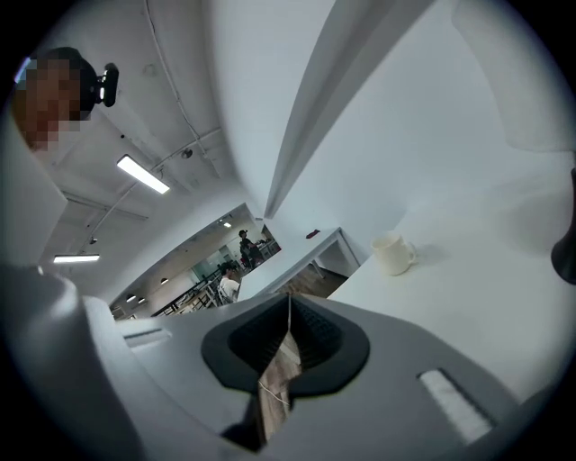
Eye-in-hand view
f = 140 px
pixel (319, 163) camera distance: 0.853 metres
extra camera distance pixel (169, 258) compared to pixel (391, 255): 3.052 metres
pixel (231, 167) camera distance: 3.156 metres
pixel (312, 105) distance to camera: 0.560 metres
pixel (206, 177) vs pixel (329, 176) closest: pixel (329, 176)
